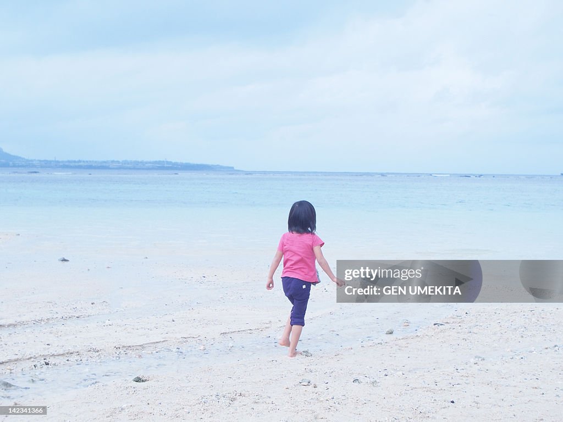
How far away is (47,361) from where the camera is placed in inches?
208

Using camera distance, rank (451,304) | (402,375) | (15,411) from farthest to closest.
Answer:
1. (451,304)
2. (402,375)
3. (15,411)

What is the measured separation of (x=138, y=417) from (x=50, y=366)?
5.57ft

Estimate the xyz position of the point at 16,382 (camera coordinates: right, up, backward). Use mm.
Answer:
(-2248, -1454, -4699)

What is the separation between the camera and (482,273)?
10898 millimetres

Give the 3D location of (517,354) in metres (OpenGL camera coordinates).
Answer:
(2.39, -1.45, -5.61)

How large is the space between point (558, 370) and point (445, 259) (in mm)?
8256

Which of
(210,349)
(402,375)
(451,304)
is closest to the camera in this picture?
(402,375)

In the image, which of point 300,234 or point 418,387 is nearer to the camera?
point 418,387

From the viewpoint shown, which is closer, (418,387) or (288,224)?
(418,387)

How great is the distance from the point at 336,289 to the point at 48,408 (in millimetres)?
5625

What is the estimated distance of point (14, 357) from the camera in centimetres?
535

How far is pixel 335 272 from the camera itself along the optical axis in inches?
442

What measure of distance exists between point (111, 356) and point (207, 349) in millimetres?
981

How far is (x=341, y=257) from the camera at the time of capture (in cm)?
1317

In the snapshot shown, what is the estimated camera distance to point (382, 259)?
13.0 meters

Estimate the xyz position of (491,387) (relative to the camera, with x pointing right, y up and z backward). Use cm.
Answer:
(172, -145, -454)

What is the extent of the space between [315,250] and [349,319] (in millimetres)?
2211

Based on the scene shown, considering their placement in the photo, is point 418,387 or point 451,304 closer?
point 418,387

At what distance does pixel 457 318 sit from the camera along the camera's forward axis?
726cm

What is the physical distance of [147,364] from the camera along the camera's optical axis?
5312 mm

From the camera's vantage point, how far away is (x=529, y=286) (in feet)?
31.0

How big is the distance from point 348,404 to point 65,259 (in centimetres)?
913
